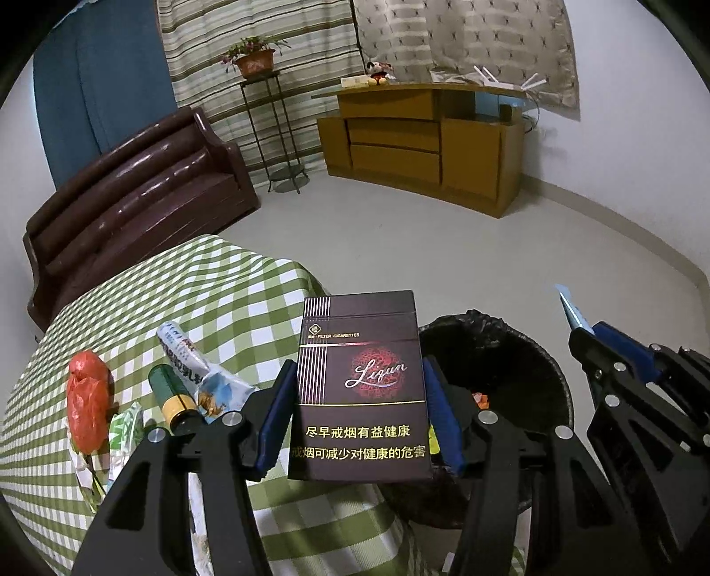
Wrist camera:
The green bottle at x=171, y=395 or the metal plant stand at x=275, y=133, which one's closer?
the green bottle
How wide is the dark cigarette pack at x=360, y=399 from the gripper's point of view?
~4.9 centimeters
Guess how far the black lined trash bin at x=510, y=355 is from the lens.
~24.7 centimeters
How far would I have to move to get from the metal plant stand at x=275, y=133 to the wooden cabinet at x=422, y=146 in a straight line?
~113.7 centimeters
